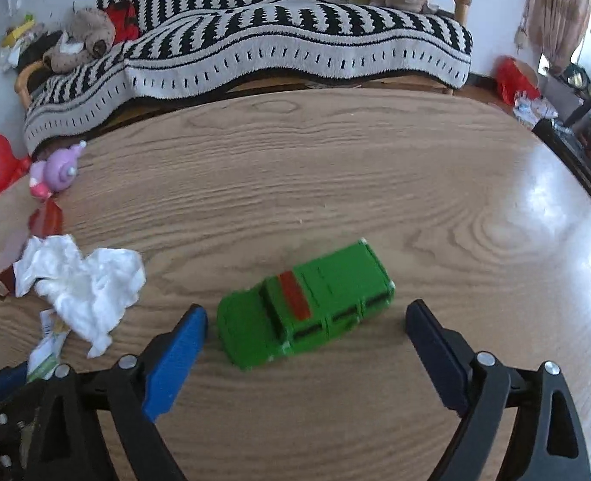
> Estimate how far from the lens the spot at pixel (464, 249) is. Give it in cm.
approx. 13.4 centimetres
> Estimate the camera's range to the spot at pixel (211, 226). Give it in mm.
approx. 154 millimetres
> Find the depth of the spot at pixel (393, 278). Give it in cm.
approx. 12.8 centimetres
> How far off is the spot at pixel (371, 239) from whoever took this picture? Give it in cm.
approx. 14.2 centimetres
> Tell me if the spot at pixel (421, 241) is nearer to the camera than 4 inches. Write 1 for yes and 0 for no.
0
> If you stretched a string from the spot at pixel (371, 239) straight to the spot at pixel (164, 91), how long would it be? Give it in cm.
approx. 72.7 centimetres
